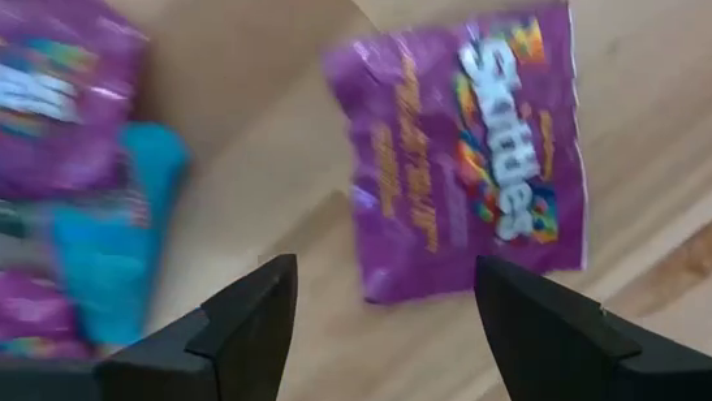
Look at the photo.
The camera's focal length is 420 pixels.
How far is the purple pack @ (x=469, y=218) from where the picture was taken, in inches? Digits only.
5.4
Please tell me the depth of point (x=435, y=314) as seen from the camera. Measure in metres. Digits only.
0.150
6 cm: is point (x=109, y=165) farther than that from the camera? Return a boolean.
true
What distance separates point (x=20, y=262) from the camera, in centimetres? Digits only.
13.7
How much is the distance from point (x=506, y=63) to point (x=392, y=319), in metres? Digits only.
0.093
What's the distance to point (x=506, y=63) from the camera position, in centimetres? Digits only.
12.6
